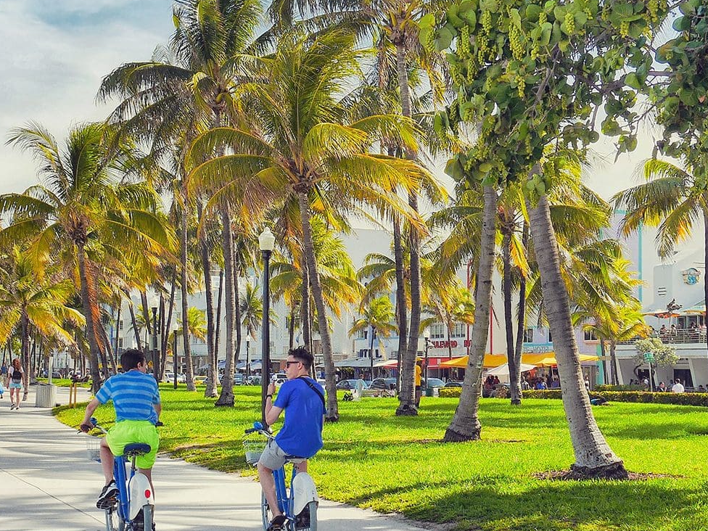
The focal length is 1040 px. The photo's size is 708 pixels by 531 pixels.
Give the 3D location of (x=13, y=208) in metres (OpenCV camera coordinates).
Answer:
(-10.02, -1.67, 30.50)

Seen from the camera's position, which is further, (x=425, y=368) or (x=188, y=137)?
(x=425, y=368)

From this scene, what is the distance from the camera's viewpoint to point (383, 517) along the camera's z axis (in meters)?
10.3

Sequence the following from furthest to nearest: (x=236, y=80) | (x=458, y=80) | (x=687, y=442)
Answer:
1. (x=236, y=80)
2. (x=687, y=442)
3. (x=458, y=80)

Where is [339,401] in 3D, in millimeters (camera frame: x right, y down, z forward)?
(-529, 5035, 38345)

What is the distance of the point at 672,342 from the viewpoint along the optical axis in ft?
215

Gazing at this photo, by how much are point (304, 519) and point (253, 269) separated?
185 feet

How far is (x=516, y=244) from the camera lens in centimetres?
3006

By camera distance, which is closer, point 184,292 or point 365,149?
point 365,149

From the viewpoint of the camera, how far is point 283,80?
2215 cm

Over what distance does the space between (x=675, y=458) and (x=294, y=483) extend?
9.72 meters

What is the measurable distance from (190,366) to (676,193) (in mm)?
30662

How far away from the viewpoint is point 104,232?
31205 millimetres

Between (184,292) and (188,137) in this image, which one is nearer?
(188,137)

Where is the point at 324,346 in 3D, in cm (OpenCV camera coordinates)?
(-69, 189, 2418)

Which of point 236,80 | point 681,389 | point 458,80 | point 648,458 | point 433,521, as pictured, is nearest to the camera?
point 458,80

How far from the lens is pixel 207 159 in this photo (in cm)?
2411

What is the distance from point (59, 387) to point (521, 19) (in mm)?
66196

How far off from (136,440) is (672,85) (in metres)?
4.61

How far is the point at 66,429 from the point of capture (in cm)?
2363

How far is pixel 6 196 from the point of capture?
2988 centimetres

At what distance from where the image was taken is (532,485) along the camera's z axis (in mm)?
11951

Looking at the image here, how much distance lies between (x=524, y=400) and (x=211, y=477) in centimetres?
2909
